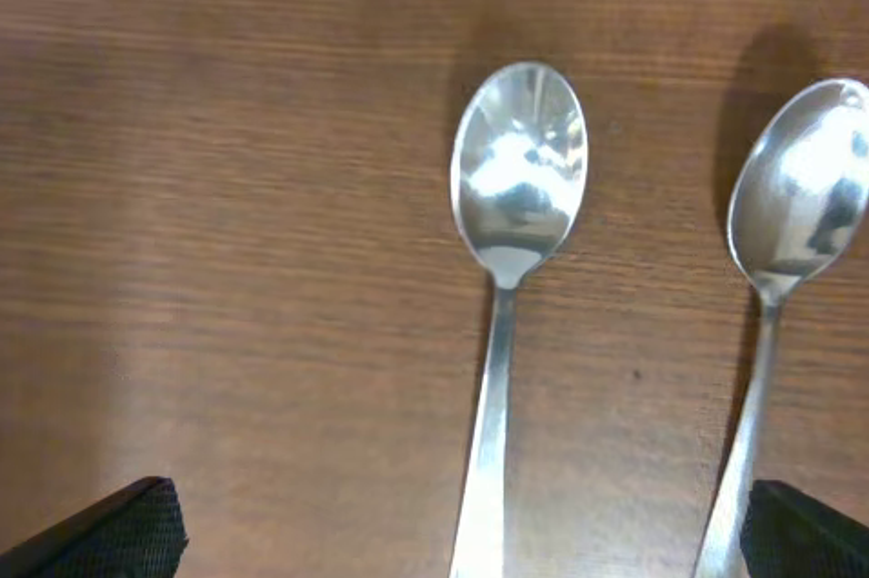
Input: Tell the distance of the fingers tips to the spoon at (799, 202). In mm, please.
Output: About 144 millimetres straight-line.
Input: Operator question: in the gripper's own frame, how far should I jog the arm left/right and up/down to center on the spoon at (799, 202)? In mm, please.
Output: Move the gripper 102 millimetres to the right and 23 millimetres up.
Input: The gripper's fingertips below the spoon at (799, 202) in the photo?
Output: Yes.
